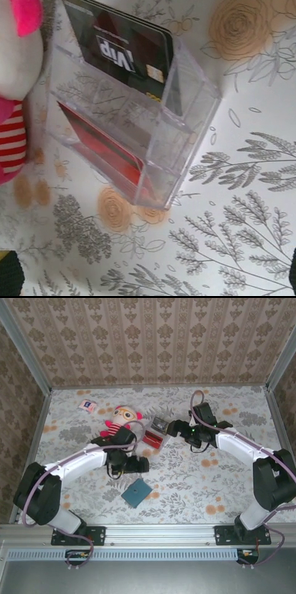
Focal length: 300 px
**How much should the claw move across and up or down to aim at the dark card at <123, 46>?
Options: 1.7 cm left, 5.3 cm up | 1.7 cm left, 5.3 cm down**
1.7 cm left, 5.3 cm up

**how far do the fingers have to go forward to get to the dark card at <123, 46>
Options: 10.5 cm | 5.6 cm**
10.5 cm

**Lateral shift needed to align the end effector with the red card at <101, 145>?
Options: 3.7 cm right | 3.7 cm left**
3.7 cm left

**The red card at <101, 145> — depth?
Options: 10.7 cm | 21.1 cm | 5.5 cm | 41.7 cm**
21.1 cm

